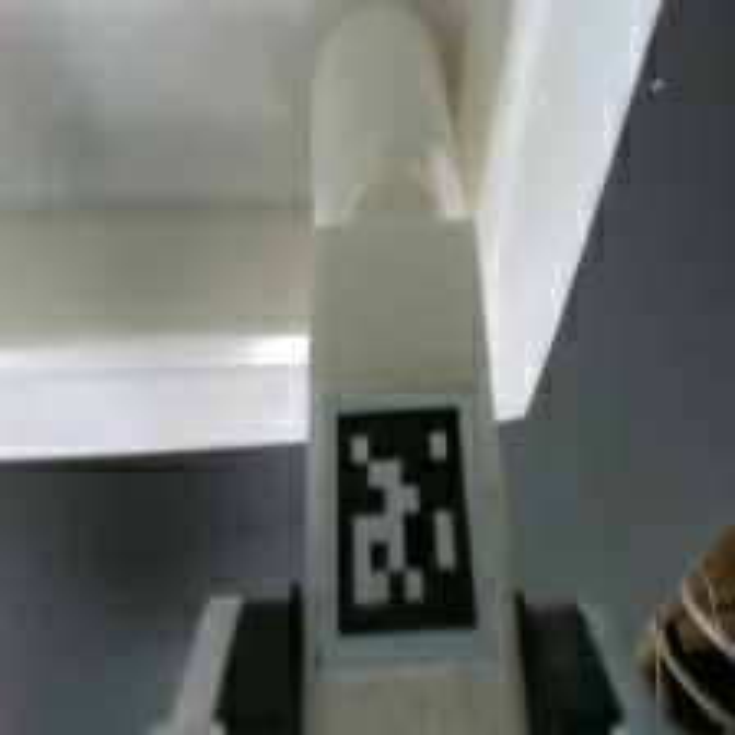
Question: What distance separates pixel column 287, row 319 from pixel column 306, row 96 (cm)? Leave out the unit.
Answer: 3.1

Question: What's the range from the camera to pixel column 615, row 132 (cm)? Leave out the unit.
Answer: 10.5

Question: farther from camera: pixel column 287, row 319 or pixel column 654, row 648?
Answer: pixel column 654, row 648

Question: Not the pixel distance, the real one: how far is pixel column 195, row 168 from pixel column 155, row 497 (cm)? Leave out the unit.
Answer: 10.7

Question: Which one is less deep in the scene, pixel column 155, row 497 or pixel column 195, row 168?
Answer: pixel column 195, row 168

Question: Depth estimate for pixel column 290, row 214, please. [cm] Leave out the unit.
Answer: 14.1

